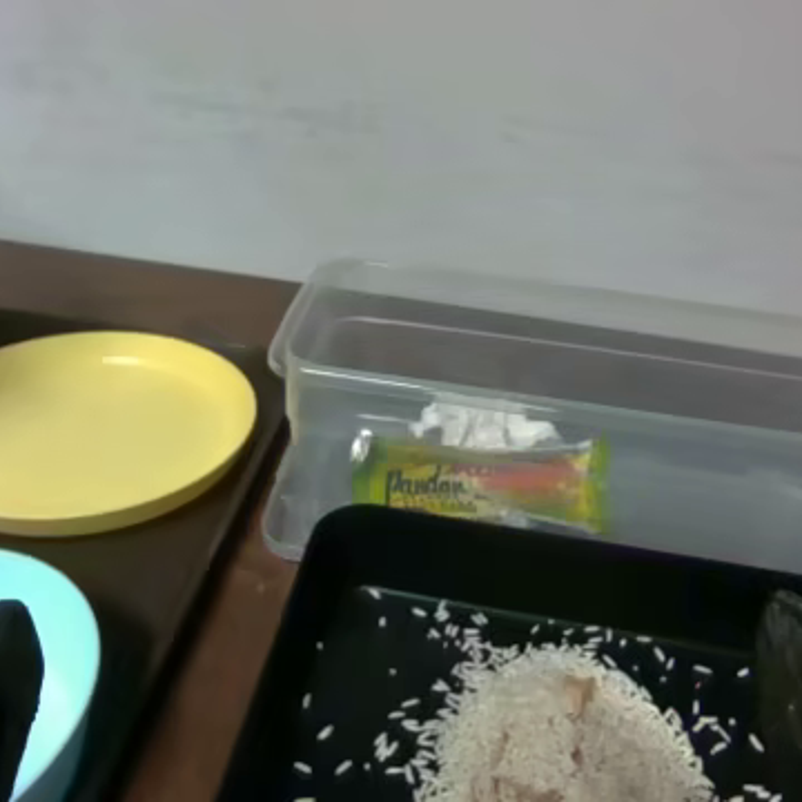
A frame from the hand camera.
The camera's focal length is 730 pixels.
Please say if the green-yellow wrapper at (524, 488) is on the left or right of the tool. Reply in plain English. To grasp the green-yellow wrapper at (524, 488), the jaws have to slide right.
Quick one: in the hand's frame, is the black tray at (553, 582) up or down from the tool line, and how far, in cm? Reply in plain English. For the arm to point straight at the black tray at (553, 582), its up/down shift in the gripper's frame is 12.7 cm down.
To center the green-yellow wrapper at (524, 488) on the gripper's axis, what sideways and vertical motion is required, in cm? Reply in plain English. The alignment correction needed for the green-yellow wrapper at (524, 488) in gripper coordinates is 6.9 cm right and 11.9 cm down.
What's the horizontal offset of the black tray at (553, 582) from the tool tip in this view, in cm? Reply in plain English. Laterally, the black tray at (553, 582) lies away from the gripper tips by 7.2 cm right.
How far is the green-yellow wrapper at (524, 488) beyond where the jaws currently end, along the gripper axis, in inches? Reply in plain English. The fingertips would come level with the green-yellow wrapper at (524, 488) after a forward move of 9.3 in.
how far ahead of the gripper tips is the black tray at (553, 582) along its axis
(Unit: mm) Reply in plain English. The remaining forward travel before the fingers are even with the black tray at (553, 582) is 175 mm.
